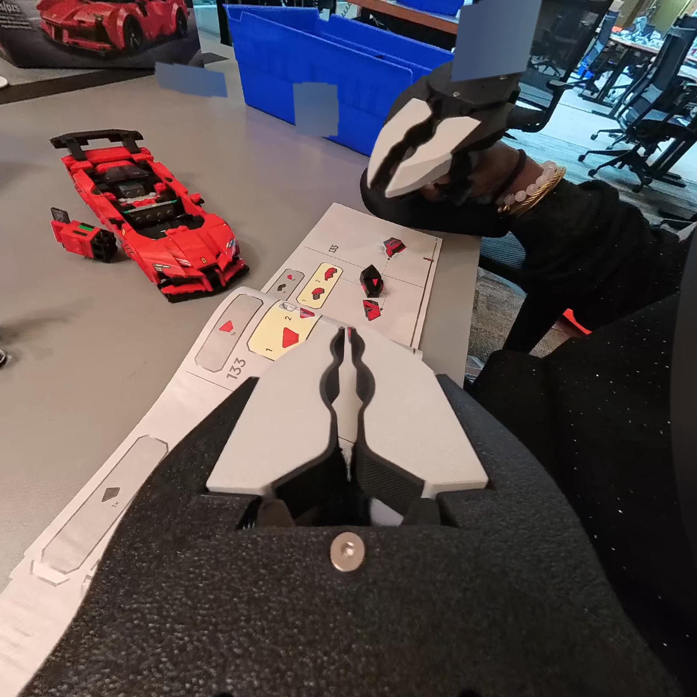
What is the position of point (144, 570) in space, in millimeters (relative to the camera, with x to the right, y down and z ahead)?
(-36, 39, 51)

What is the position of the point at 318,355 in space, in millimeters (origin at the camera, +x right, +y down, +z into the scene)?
(-11, 2, 106)

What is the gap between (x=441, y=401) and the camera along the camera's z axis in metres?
0.086

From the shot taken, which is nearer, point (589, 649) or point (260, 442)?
point (589, 649)

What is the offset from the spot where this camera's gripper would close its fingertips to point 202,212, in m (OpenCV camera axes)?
(-0.115, -0.099, 0.087)

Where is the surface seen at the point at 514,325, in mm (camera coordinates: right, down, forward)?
(264, -37, 465)

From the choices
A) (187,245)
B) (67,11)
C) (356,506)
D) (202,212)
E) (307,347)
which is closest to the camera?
(307,347)

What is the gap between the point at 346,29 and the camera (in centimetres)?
49.3

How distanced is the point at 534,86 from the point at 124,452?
2840 millimetres

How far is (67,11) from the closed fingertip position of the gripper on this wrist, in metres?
0.640

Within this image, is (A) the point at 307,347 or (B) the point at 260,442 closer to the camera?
(B) the point at 260,442

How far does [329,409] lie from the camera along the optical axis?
0.083 metres

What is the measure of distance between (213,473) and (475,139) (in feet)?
0.911

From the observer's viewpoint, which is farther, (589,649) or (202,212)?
(202,212)

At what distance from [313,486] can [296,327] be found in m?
0.119

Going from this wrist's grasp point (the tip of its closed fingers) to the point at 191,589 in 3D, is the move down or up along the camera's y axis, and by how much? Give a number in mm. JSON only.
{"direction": "down", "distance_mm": 46}

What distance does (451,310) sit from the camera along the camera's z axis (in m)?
0.251

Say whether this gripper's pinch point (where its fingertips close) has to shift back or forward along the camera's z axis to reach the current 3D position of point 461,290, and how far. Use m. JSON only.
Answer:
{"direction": "forward", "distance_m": 0.126}

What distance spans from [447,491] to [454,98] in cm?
30.1

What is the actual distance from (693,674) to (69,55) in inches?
32.45

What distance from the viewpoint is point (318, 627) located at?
42 mm

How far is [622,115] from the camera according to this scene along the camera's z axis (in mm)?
3036

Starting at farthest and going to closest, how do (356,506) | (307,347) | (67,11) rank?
(67,11) → (356,506) → (307,347)

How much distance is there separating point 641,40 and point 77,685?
22.648ft

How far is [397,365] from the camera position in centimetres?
10.0

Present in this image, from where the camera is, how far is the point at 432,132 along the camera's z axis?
0.819ft

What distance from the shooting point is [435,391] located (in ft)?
0.292
